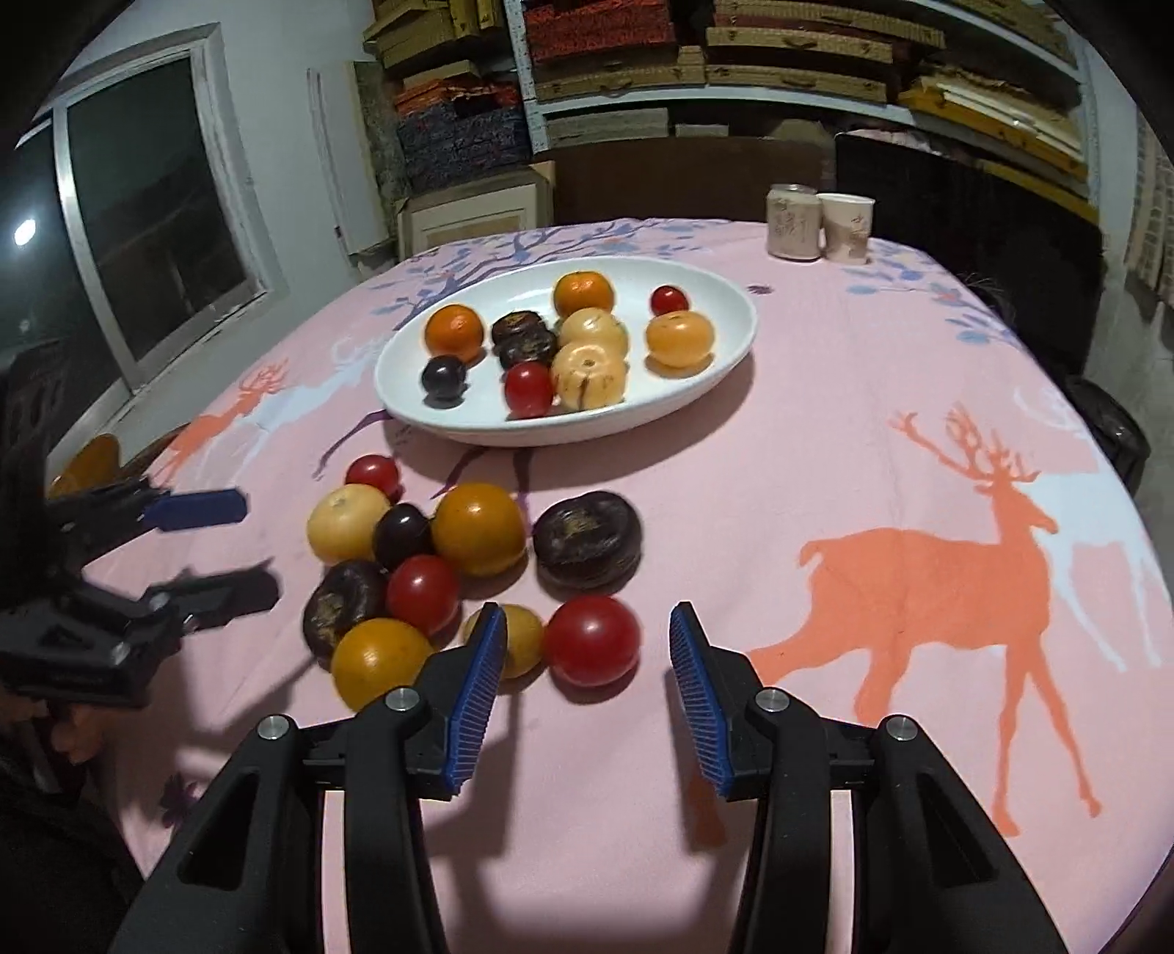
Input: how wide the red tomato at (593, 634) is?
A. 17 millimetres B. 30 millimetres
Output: B. 30 millimetres
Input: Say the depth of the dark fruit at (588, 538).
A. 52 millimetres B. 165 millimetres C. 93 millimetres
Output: B. 165 millimetres
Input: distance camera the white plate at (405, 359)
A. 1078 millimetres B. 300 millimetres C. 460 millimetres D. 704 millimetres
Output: B. 300 millimetres
